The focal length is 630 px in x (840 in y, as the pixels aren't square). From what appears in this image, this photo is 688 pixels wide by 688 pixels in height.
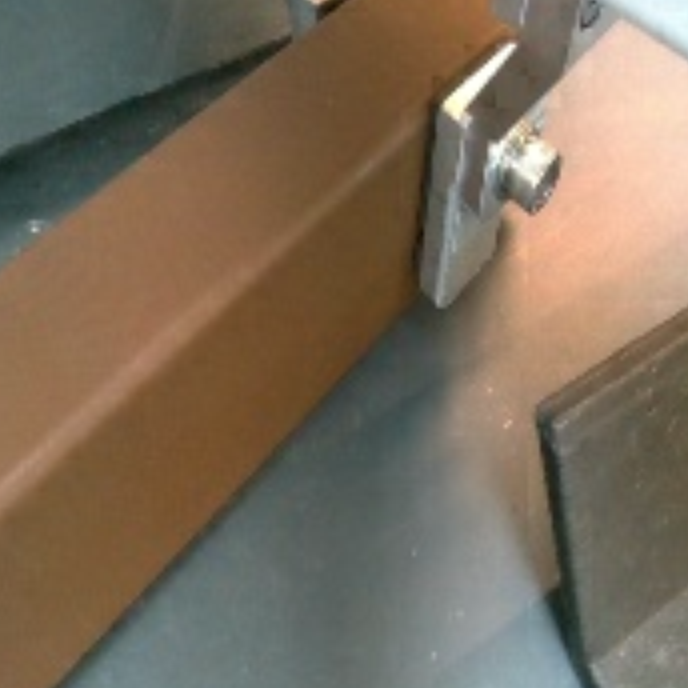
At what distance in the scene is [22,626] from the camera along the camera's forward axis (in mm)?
112

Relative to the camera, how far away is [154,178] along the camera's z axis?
0.390 ft

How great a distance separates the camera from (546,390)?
0.494ft

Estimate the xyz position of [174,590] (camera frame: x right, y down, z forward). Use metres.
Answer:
(-0.035, 0.038, 0.131)

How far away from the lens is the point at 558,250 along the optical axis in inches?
6.63

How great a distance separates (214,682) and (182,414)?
0.041 meters

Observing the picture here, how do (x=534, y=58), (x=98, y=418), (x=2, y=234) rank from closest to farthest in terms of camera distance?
(x=98, y=418), (x=534, y=58), (x=2, y=234)

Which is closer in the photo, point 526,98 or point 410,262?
point 526,98

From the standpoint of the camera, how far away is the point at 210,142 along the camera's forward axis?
12.2 cm

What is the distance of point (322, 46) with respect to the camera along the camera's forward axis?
0.133m

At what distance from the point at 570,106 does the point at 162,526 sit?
150 mm

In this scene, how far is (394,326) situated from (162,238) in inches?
2.54

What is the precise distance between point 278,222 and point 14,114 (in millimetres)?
97

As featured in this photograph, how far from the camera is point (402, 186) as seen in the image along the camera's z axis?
131 millimetres

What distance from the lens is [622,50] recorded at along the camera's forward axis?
203 mm

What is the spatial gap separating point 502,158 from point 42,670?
4.61 inches

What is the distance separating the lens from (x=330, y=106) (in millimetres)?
126

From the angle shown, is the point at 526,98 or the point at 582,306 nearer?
the point at 526,98

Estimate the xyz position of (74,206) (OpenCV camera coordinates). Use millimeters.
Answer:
(-74, -29, 173)

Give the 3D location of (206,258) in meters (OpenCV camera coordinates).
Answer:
(-0.024, -0.011, 0.111)

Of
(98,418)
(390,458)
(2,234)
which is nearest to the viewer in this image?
(98,418)

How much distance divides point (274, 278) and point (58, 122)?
0.307 feet

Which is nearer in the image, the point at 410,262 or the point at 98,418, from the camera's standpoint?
the point at 98,418
